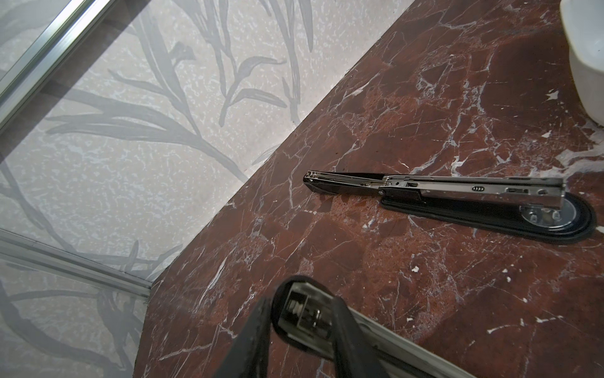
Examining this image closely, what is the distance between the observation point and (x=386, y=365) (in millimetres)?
107

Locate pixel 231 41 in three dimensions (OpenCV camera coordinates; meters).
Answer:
(-0.150, -0.295, 0.457)

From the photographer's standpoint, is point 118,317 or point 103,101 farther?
point 118,317

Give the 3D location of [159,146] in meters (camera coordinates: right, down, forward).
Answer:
(-0.322, -0.087, 0.480)

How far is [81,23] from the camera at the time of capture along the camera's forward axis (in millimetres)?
339

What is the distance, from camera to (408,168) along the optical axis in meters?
0.274

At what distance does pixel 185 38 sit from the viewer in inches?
16.75

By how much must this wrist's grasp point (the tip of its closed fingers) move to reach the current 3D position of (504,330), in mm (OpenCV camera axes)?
(147, 45, 58)

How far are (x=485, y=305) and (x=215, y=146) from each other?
53.9cm

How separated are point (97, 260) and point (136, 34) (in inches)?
19.34

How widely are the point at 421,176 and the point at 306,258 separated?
0.172m

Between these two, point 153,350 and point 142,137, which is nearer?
point 153,350

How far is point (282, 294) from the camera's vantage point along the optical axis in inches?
3.58

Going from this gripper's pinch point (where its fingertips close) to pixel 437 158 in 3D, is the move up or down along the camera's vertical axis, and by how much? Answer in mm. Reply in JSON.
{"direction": "up", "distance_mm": 84}

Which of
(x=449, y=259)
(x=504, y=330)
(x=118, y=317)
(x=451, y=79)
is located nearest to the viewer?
(x=504, y=330)

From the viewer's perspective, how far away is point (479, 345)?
155 millimetres

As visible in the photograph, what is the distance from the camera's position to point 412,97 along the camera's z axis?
34.1cm

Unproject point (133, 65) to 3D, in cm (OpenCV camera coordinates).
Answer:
(-32.5, -22.3, 41.1)

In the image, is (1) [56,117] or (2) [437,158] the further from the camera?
(1) [56,117]

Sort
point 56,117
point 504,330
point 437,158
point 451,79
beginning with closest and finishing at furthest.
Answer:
point 504,330 → point 437,158 → point 451,79 → point 56,117

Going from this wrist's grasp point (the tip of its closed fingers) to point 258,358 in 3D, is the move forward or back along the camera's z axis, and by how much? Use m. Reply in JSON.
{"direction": "back", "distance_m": 0.022}

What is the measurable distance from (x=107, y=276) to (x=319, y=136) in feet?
1.963

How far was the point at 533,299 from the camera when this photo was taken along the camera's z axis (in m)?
0.152

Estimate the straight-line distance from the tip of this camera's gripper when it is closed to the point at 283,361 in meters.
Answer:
0.192

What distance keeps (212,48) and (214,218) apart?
0.365 metres

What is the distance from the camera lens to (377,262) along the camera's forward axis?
23.3 centimetres

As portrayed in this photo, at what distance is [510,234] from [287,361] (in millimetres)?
245
